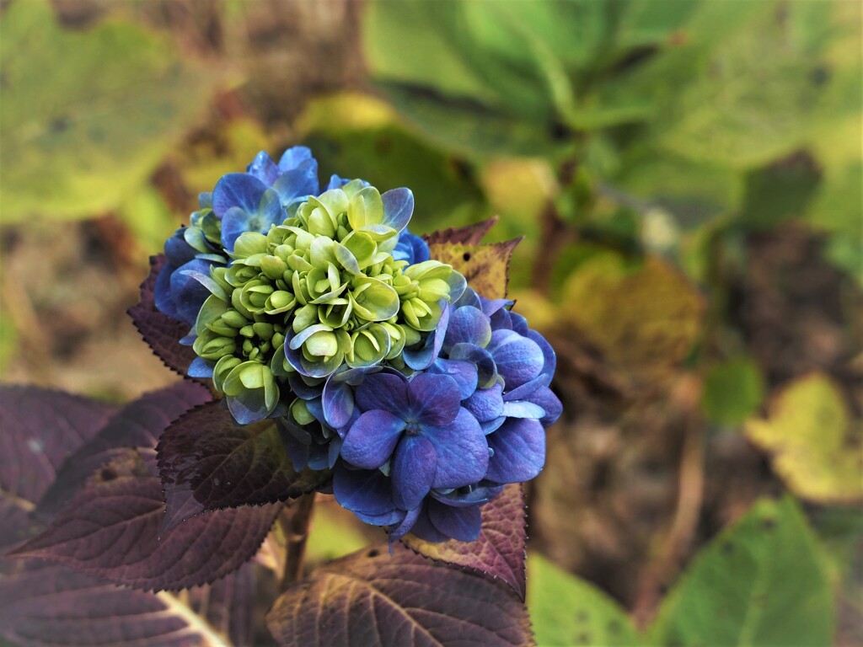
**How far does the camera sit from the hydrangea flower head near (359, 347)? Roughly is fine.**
Depth: 26cm.

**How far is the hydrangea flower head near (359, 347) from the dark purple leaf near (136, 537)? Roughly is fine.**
Best guess: 9cm.

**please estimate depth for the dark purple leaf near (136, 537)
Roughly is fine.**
It's roughly 31cm from the lens.

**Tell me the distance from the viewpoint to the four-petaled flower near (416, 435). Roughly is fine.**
Approximately 27cm.

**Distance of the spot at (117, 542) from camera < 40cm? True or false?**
true

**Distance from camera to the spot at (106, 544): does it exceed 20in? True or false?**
false

